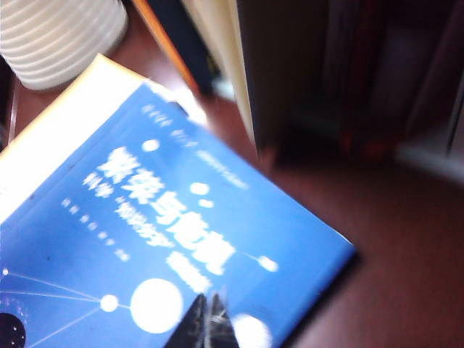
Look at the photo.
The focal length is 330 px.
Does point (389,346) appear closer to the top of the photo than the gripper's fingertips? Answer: no
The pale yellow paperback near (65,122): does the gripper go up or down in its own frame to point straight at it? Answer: down
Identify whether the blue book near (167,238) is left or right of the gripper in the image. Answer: left
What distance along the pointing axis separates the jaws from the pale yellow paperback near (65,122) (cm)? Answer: 25.3
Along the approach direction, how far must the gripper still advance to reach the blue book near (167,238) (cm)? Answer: 10.0
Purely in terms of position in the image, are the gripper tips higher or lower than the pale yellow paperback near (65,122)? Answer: lower
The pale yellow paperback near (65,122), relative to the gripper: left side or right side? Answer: left
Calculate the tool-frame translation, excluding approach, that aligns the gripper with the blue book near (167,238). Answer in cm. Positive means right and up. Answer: [-3.8, -7.0]
